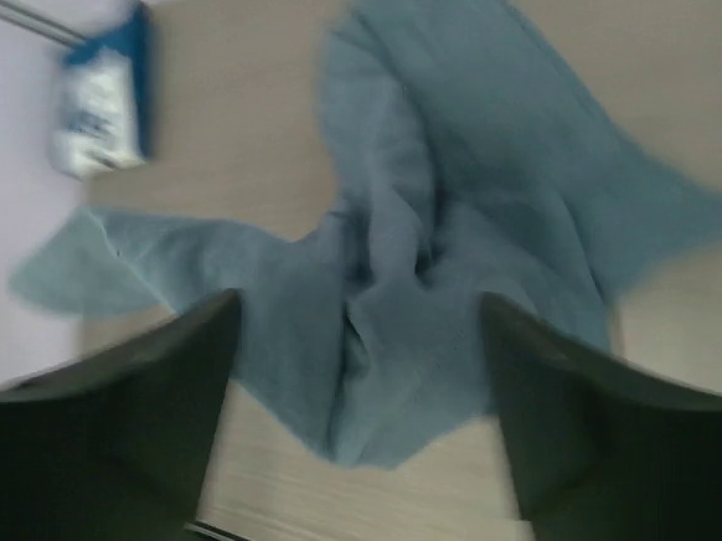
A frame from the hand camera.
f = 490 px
For the fingers to line up with the blue fabric at (443, 113), the hand should shift seven centimetres right.
The gripper's remaining advance to be level with the blue fabric at (443, 113) is twenty-eight centimetres.
